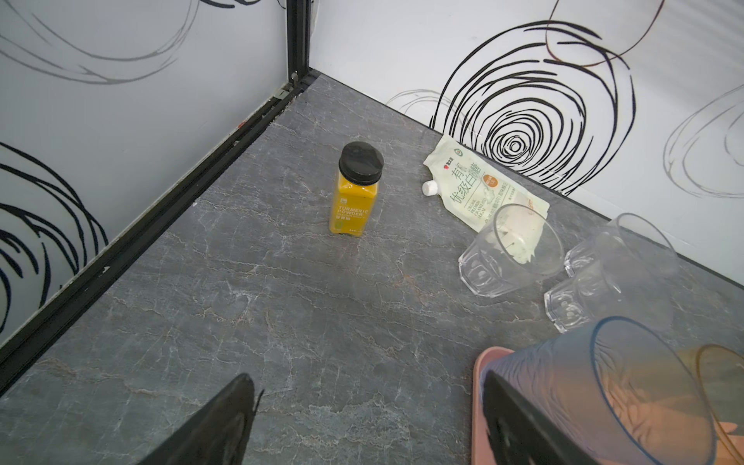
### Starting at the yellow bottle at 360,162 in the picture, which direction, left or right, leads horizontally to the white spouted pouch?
right

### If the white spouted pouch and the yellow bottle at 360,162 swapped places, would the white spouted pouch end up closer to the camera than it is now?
yes

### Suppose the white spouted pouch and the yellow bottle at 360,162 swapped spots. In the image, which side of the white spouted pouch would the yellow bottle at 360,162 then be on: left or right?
right

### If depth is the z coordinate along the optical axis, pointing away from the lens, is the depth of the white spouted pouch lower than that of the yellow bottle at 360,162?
no

